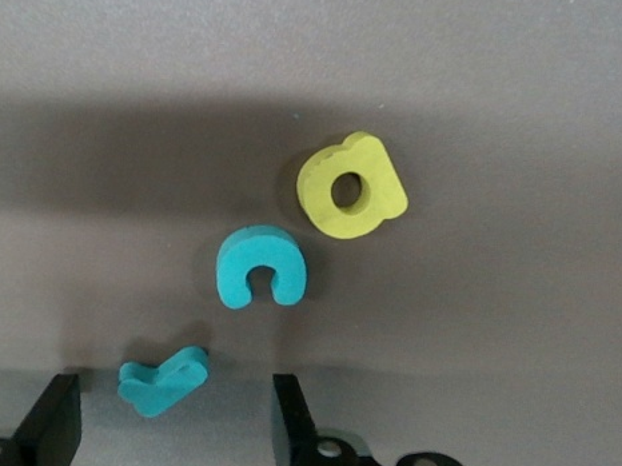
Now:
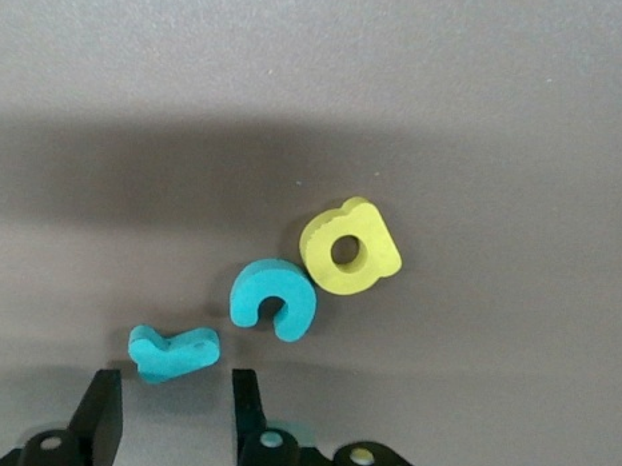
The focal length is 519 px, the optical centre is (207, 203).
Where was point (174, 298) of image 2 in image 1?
[161, 245]
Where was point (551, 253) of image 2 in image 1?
[568, 194]
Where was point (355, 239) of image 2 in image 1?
[357, 178]
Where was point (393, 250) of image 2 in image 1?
[398, 188]
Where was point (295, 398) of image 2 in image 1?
[292, 353]
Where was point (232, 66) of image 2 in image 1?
out of view
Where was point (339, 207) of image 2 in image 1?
[340, 143]
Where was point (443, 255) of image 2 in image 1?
[452, 197]
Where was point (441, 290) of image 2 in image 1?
[449, 235]
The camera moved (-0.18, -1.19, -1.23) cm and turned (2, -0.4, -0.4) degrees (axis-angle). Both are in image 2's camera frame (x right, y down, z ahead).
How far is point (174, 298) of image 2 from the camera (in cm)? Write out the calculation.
Match in image 1: (161, 245)
Lens distortion: small
Corrected for the turn = (161, 245) rotated by (-2, 0.4, 0.4) degrees = (164, 263)
Disparity in y = 263 − 298 = -35 px
Pixels from centre = 263 − 203 = 60 px
Depth = (focal length × move down − pixels from centre × move ahead) / disparity = (519 × (-1.19) − 60 × (-1.23)) / (-35) = (-617.61 − (-73.8)) / (-35) = -543.81 / (-35) = 15.5 cm
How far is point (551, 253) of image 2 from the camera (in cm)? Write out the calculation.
Match in image 1: (568, 194)
Lens distortion: small
Corrected for the turn = (568, 194) rotated by (-2, 0.4, 0.4) degrees = (573, 215)
Disparity in y = 215 − 253 = -38 px
Pixels from centre = 215 − 203 = 12 px
Depth = (focal length × move down − pixels from centre × move ahead) / disparity = (519 × (-1.19) − 12 × (-1.23)) / (-38) = (-617.61 − (-14.76)) / (-38) = -602.85 / (-38) = 15.9 cm
